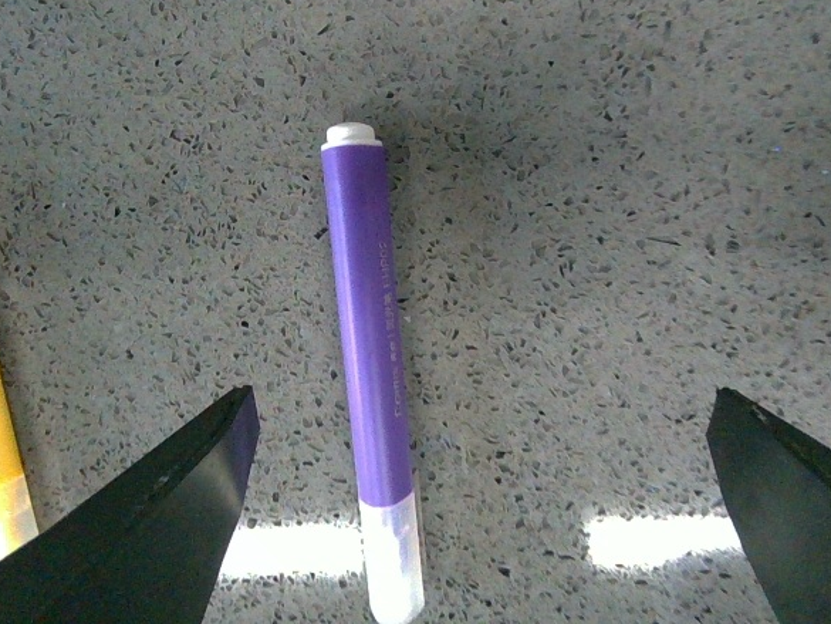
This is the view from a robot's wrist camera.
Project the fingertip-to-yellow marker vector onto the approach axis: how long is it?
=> about 1.2 in
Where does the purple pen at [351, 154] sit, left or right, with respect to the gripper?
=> left
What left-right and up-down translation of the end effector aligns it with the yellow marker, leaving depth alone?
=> left by 5.1 in, then down by 2.7 in
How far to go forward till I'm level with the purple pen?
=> about 2.3 in
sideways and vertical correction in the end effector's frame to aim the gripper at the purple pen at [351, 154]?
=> left by 1.1 in, then up by 1.2 in
